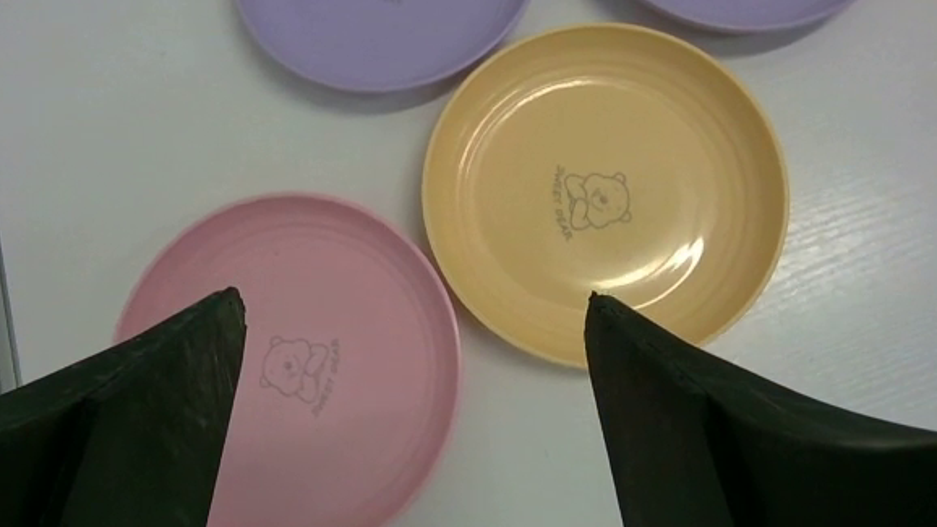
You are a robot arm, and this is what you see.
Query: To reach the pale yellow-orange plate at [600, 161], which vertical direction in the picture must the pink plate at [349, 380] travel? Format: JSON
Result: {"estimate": "up"}
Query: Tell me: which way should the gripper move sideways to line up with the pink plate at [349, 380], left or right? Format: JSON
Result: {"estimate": "left"}
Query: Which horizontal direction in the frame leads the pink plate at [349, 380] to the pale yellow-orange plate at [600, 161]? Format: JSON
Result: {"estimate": "right"}
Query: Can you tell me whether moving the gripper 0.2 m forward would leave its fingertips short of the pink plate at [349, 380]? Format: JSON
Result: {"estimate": false}
